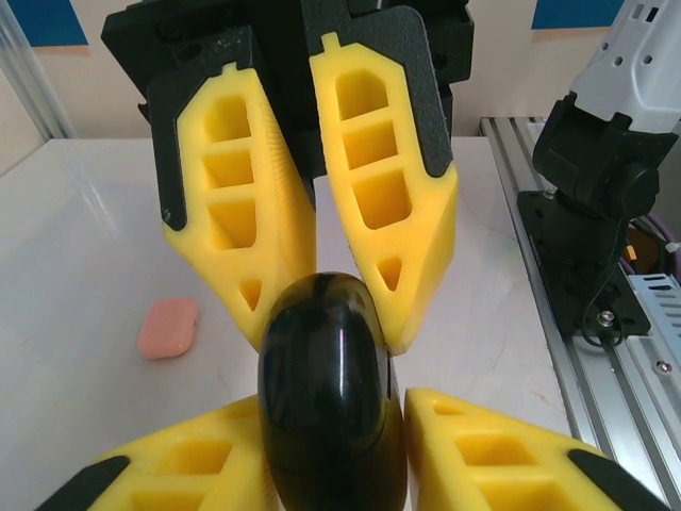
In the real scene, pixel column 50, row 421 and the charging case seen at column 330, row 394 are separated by 35.8 centimeters, point to point.
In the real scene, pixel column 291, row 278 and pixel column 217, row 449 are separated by 3.6 centimeters, point to point.
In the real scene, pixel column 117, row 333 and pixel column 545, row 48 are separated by 63.3 centimeters, point to point.
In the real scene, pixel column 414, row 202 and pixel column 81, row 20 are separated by 74.8 centimeters, point to point.
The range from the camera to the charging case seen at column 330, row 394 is 6.0 centimeters.
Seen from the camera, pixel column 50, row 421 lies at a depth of 31.9 centimeters.
